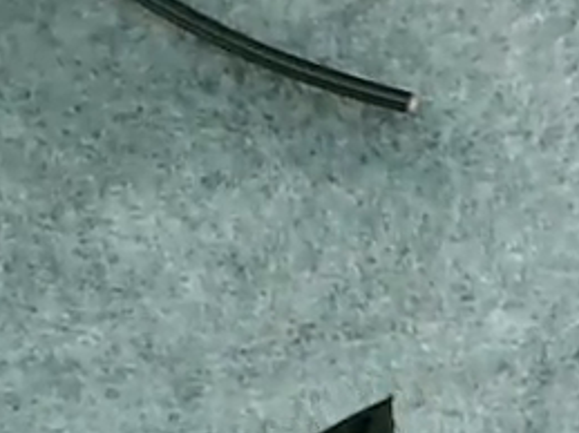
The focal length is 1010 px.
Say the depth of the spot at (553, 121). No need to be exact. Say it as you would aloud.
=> sixteen centimetres
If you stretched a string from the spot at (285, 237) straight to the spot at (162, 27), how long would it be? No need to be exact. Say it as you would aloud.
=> four centimetres
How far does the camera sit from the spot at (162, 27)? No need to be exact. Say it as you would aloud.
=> seventeen centimetres
